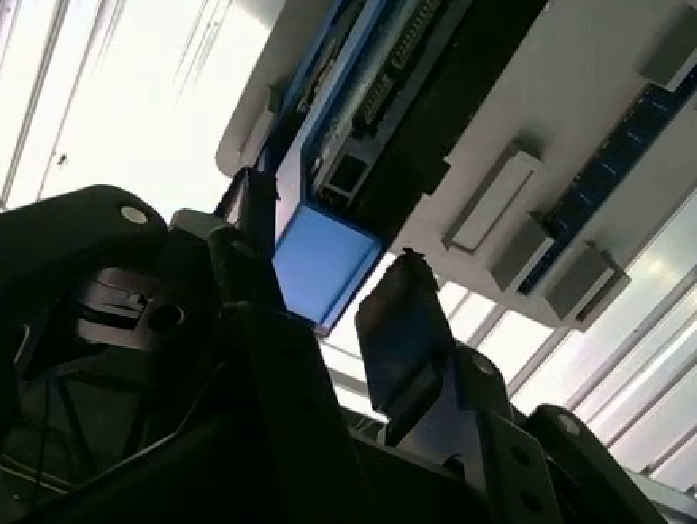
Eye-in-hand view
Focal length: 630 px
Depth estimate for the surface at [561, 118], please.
~294 millimeters

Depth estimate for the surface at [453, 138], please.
~140 millimeters

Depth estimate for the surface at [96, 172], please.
~295 millimeters

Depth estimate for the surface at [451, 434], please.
~106 millimeters

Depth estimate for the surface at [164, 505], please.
~67 millimeters

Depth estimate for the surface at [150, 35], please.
~269 millimeters

